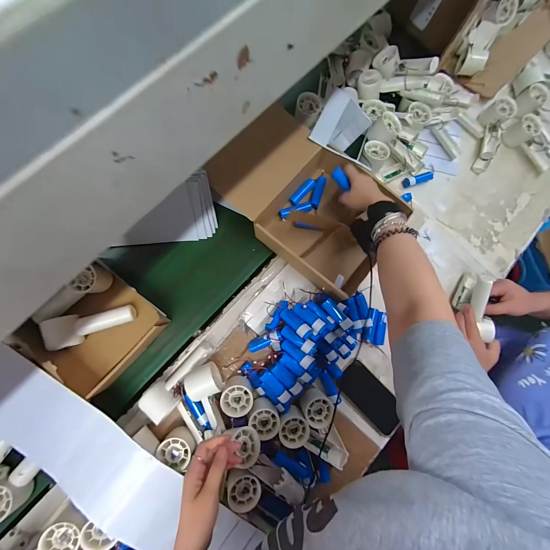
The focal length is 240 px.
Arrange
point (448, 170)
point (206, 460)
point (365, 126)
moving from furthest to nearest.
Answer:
1. point (448, 170)
2. point (365, 126)
3. point (206, 460)

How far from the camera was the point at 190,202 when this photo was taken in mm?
486

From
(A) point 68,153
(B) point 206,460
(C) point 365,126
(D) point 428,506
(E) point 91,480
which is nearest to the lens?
(A) point 68,153

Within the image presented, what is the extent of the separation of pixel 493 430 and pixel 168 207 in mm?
529

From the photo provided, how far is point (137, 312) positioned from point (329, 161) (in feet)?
1.75

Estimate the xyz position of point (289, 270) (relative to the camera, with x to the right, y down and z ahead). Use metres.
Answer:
(0.033, -0.009, 0.542)

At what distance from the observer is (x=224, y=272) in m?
0.55

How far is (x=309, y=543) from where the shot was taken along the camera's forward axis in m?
0.19

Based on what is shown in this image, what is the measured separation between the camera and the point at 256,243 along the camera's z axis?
1.794 feet

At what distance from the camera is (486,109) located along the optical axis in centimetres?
62.6

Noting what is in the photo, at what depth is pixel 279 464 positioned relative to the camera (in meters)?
0.43

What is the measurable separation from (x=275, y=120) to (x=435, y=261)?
0.51m

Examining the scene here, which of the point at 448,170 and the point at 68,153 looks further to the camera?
the point at 448,170

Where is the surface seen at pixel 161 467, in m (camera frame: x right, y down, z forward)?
(-0.191, 0.323, 0.409)

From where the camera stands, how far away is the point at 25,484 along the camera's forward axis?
41.3 centimetres

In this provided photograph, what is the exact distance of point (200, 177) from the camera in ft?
1.52

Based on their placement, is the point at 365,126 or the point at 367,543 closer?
the point at 367,543

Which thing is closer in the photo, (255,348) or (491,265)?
(255,348)

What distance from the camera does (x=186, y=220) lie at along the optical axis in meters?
0.51

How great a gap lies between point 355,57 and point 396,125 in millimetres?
216

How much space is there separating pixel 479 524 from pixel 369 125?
0.64 meters

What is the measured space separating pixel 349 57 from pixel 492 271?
626mm

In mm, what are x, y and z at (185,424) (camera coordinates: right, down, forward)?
(-166, 277, 452)
